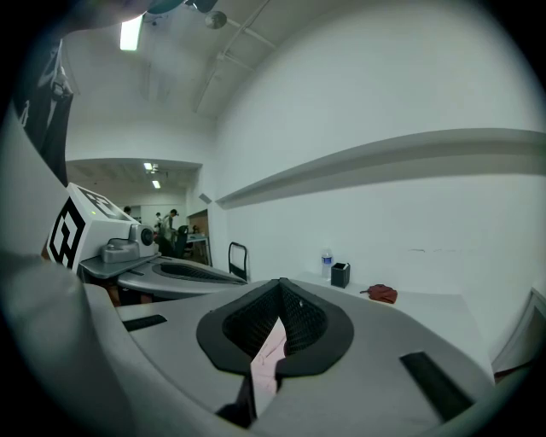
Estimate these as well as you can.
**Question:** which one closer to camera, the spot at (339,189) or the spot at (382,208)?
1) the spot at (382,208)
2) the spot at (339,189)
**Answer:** 1)

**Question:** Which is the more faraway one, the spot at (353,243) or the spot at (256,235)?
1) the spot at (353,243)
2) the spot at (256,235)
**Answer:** 2)

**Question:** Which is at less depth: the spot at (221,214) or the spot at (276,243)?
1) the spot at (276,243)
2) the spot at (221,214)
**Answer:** 1)

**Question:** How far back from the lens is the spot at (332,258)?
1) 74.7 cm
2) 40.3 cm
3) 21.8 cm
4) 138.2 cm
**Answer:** 1)

